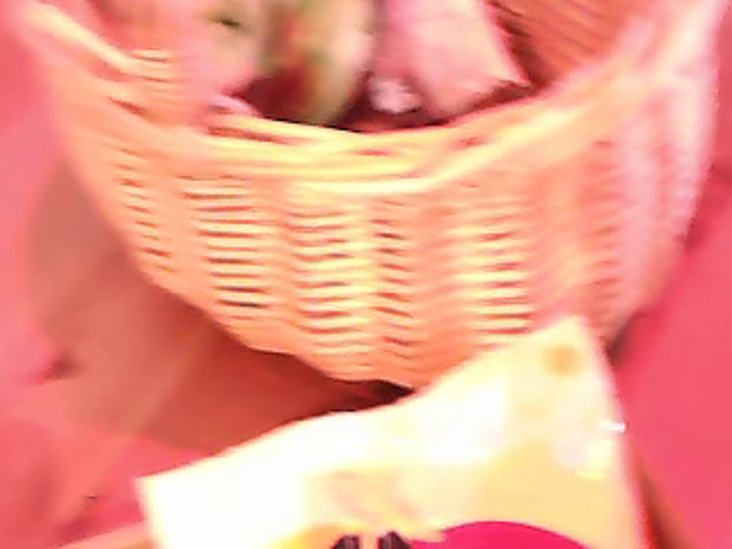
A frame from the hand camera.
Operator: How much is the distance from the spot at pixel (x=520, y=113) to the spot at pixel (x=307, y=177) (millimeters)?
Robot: around 55 millimeters
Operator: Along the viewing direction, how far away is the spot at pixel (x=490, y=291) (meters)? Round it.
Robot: around 0.29 meters
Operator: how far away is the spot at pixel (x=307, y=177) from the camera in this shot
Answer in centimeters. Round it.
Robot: around 26 centimeters
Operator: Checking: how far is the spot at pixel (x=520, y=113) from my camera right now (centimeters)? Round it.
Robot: around 26 centimeters
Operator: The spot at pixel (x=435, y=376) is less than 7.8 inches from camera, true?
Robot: no
